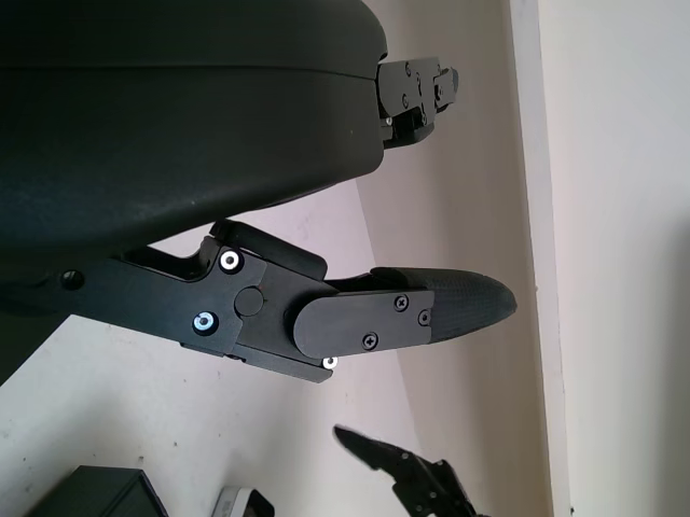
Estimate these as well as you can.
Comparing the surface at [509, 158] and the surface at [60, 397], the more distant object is the surface at [509, 158].
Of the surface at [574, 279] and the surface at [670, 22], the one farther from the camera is the surface at [574, 279].
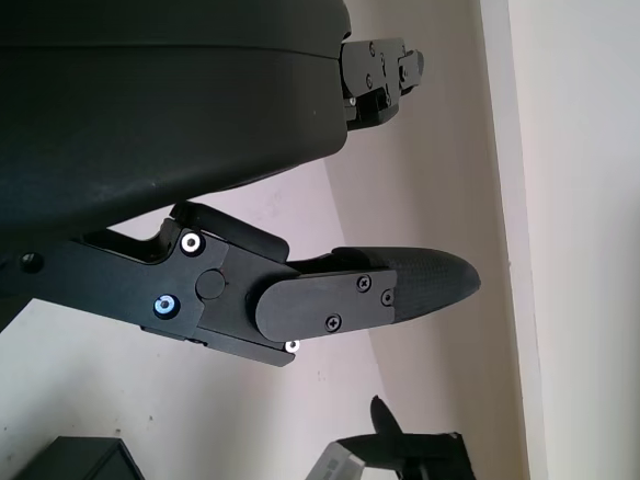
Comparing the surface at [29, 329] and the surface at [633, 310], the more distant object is the surface at [633, 310].
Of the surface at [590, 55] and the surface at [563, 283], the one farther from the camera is the surface at [563, 283].
